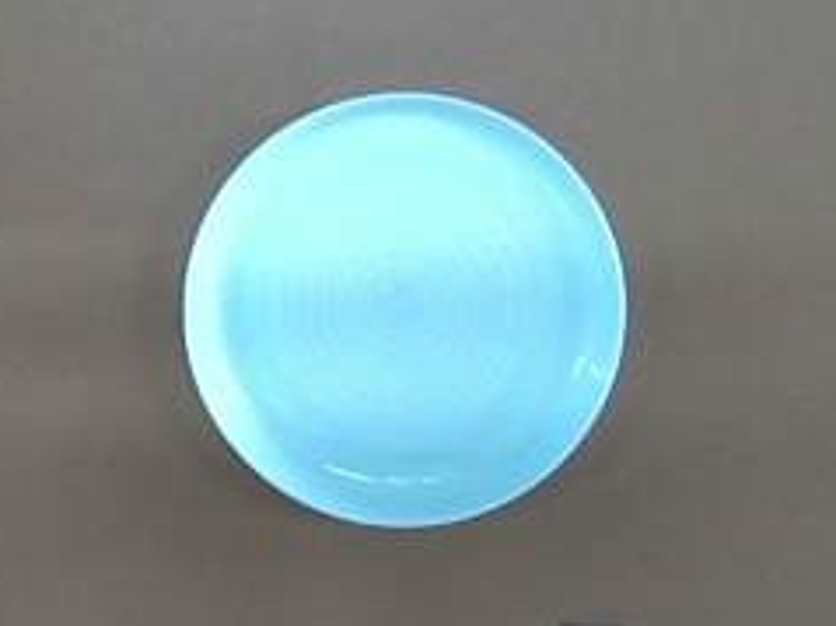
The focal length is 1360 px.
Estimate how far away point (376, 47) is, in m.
0.576
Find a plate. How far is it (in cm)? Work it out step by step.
Position in the image: (407, 285)
Opposite edges: (250, 154), (560, 463)
Size in pixels = √((560 − 250)² + (463 − 154)²) = 438 px
Real size ≈ 18.5 cm
Depth = focal length × real size / size in pixels = 1360 × 18.5 / 438 = 57.4 cm
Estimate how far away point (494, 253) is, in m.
0.579
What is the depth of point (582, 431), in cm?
56.6
